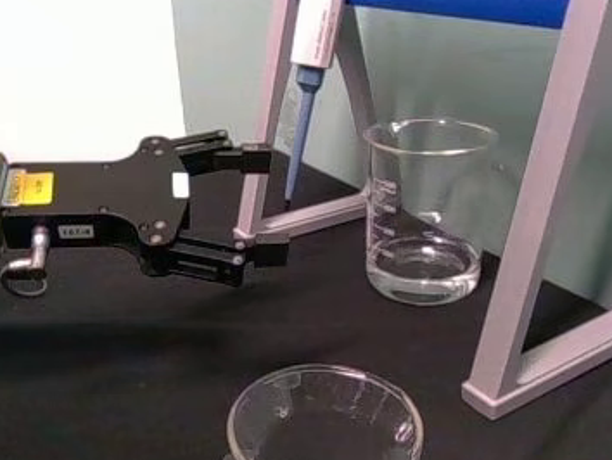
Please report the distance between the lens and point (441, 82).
Close to 591 mm.

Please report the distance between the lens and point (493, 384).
Close to 375 mm.

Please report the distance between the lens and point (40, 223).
Close to 343 mm.

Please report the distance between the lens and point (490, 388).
Close to 376 mm.

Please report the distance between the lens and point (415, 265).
Close to 491 mm.

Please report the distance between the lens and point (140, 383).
Close to 415 mm.

